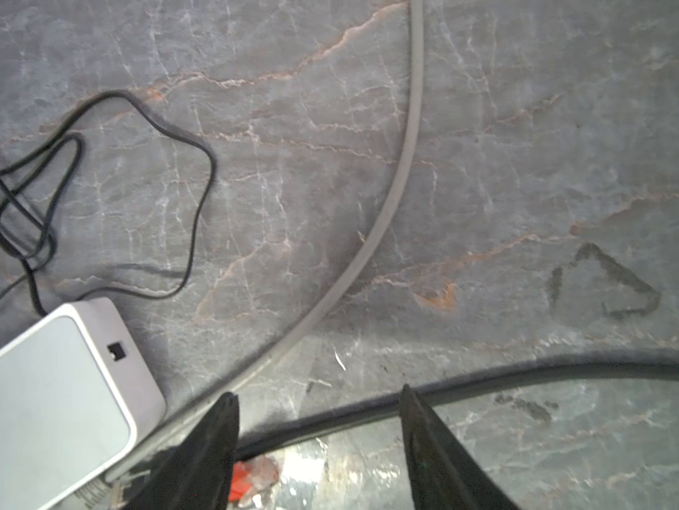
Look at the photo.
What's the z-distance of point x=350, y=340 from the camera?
0.145 metres
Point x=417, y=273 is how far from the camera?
0.145 metres
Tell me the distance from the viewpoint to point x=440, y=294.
0.145 metres
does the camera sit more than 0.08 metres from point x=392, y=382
Yes
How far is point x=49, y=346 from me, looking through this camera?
0.125 metres
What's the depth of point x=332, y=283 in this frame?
0.145 metres
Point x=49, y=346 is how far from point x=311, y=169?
0.147 metres
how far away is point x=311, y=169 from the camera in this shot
0.145 metres
